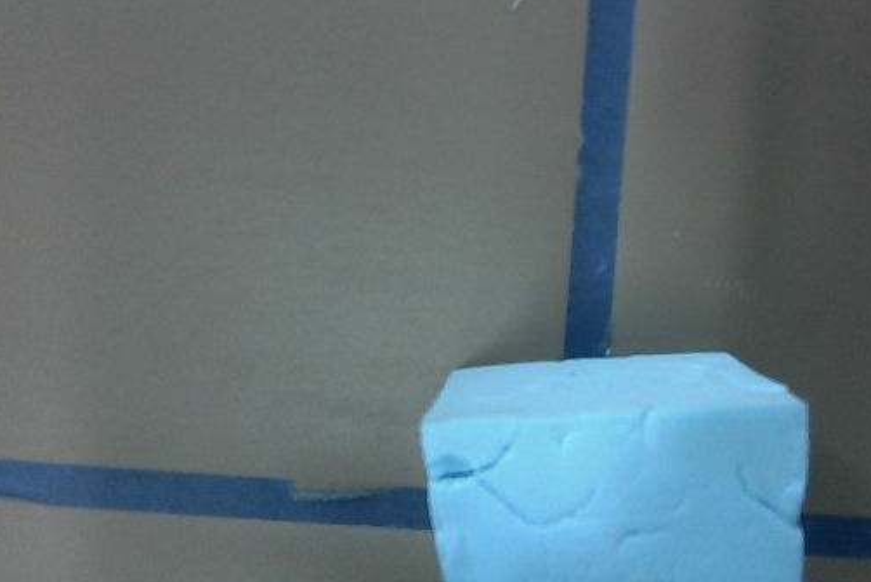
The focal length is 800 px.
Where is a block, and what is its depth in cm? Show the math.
Pixel: (618, 497)
Opposite edges: (438, 550), (802, 550)
Span in pixels = 802 - 438 = 364 px
True span ≈ 6.0 cm
Depth = focal length × true span / span in pixels = 800 × 6.0 / 364 = 13.2 cm
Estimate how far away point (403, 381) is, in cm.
18.1
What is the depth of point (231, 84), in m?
0.175
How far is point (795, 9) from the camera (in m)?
0.172
